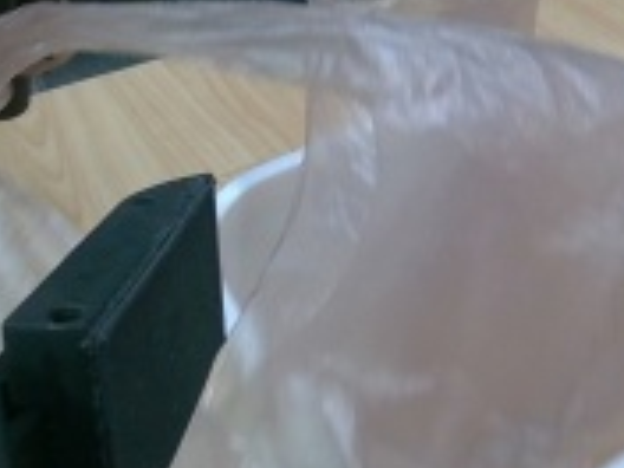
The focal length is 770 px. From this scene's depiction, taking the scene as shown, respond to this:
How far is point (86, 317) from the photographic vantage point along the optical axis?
7.1cm

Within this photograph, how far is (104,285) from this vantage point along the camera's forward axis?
0.250ft

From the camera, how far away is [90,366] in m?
0.069

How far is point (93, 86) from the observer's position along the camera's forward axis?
54.0cm

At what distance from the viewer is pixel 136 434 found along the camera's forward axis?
0.076 meters

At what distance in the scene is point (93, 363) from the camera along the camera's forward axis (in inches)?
2.71

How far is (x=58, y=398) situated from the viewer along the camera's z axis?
70mm

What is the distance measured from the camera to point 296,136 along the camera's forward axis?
49.0cm
